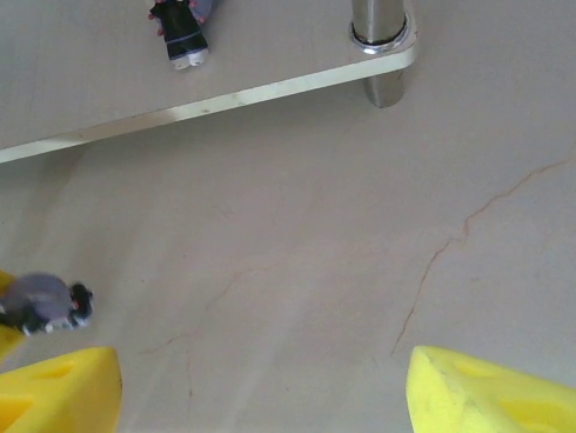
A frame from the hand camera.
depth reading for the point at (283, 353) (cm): 27.4
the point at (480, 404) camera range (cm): 7.0
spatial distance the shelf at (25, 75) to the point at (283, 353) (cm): 25.1
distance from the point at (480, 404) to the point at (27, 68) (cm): 33.6
